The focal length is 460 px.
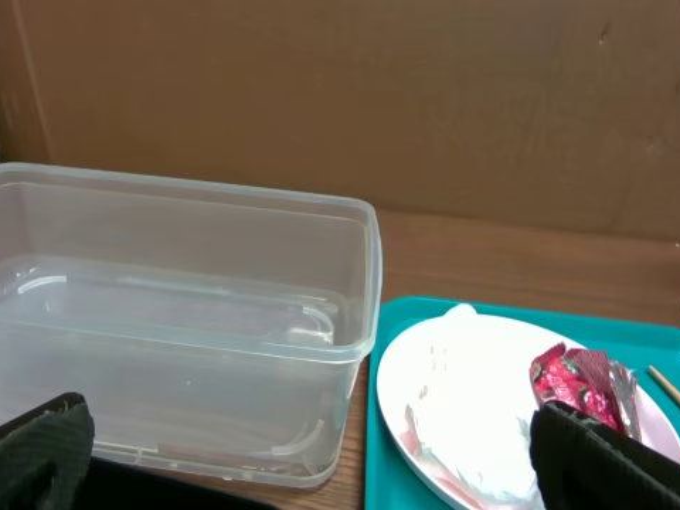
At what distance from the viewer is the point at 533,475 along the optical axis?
243 mm

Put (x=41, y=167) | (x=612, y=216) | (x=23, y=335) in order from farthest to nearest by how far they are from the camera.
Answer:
(x=612, y=216) → (x=41, y=167) → (x=23, y=335)

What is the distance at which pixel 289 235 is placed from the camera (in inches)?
14.65

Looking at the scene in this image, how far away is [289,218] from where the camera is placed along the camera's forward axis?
0.364m

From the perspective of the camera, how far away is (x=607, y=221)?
0.607m

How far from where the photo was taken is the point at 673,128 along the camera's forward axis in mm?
545

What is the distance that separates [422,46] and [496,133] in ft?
0.446

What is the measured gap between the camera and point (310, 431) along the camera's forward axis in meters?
0.248

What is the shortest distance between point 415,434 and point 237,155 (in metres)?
0.463

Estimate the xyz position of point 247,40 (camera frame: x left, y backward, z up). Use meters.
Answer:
(0.111, -0.543, 0.256)

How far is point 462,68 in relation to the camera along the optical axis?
0.531 m

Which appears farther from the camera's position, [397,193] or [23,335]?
[397,193]

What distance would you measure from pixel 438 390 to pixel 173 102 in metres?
0.501

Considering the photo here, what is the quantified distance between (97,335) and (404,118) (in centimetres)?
45.4

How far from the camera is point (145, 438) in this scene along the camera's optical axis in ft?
0.821

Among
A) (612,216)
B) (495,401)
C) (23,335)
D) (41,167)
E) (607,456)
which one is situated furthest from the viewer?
(612,216)

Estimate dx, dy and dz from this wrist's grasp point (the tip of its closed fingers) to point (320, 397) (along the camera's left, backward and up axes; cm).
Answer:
(0.3, -13.2, -3.6)

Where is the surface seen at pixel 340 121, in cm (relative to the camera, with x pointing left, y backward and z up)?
(0.0, -57.6, 16.7)

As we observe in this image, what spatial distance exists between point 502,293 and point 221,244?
0.905 feet

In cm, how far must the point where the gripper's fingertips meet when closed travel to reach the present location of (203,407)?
15.8

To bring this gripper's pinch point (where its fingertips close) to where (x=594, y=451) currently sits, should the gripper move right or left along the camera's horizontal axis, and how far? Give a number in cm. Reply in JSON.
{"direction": "right", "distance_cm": 4.8}

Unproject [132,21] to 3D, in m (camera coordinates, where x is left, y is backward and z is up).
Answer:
(0.256, -0.550, 0.287)

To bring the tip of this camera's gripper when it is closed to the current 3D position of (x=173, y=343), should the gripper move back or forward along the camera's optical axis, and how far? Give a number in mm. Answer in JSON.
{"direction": "forward", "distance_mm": 112}

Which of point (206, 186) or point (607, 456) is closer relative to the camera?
point (607, 456)

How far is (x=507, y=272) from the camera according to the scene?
1.647 feet

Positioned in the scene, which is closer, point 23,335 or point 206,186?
point 23,335

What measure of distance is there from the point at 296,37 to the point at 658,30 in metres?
0.386
